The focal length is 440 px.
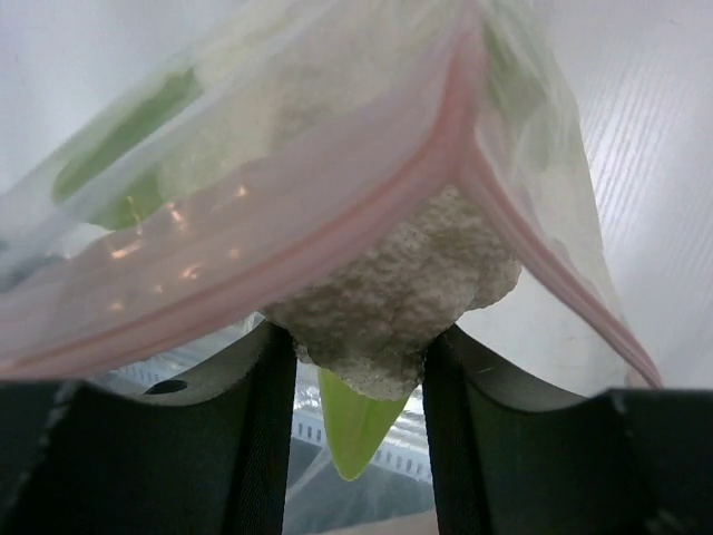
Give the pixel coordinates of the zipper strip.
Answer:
[335, 223]

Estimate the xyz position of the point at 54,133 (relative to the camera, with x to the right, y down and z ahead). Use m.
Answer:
(-0.284, -0.127, 0.398)

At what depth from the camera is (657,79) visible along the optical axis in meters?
0.253

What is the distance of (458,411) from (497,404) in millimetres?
21

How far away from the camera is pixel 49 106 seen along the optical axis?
386mm

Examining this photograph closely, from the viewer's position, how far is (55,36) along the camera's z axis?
13.93 inches

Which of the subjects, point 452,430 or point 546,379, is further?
point 546,379

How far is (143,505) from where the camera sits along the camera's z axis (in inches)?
2.02

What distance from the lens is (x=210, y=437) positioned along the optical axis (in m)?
0.063

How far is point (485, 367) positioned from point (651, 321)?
0.946ft

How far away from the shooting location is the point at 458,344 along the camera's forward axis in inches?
4.32

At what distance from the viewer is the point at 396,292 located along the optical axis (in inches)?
4.52

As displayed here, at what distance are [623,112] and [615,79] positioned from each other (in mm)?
20

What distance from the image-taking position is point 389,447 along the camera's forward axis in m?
0.444

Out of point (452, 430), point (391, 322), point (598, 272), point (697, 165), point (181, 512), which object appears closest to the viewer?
point (181, 512)

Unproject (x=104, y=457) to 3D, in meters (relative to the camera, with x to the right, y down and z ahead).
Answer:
(-0.026, 0.019, 0.044)

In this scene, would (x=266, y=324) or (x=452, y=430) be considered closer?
(x=452, y=430)

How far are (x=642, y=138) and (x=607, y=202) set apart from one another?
43 mm
